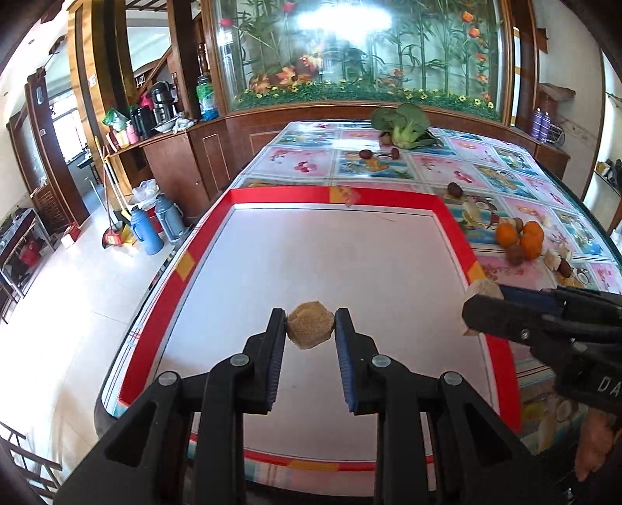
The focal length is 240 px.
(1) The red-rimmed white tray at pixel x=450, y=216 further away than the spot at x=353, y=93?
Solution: No.
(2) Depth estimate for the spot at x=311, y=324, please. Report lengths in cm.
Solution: About 11.2 cm.
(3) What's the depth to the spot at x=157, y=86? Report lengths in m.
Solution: About 1.105 m.
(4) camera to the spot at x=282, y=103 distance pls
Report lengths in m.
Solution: About 1.159 m.
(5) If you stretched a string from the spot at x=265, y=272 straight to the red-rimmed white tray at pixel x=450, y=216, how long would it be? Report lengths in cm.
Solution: About 20.0 cm.
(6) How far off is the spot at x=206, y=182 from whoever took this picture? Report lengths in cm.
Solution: About 139.2 cm.
